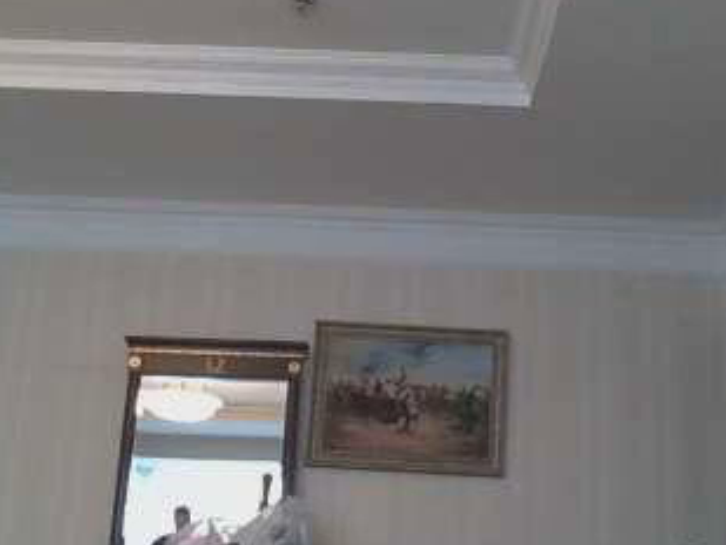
### So how far away from us is pixel (177,473) in this picture? Use m.
It's 3.70 m away.

### Assess if pixel (92,156) is at a larger distance from the camera than pixel (367,19).
yes

### Give me the depth of pixel (353,278). Use m.
4.01 m or so.

### Pixel (341,38) or pixel (222,393): which one is nearer the camera?
Pixel (341,38) is in front.

